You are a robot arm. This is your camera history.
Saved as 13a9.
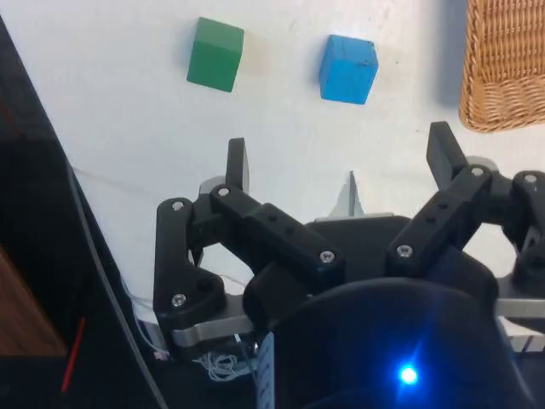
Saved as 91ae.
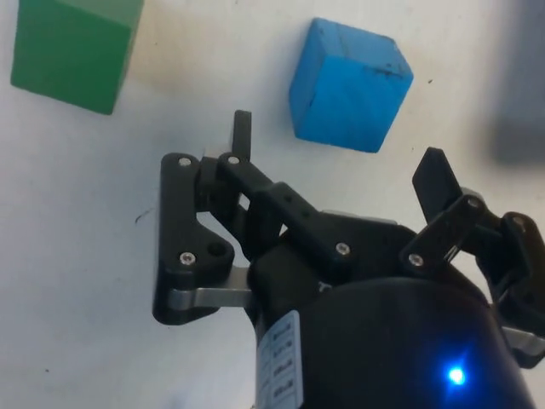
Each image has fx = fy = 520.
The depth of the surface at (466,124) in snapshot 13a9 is 56.4 centimetres.
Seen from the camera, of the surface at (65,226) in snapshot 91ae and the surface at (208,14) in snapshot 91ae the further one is the surface at (65,226) in snapshot 91ae.
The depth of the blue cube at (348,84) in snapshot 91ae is 26.5 centimetres.
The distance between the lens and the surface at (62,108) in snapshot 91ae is 32.1 centimetres.
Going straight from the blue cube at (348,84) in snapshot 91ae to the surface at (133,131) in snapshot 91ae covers 14.6 centimetres.
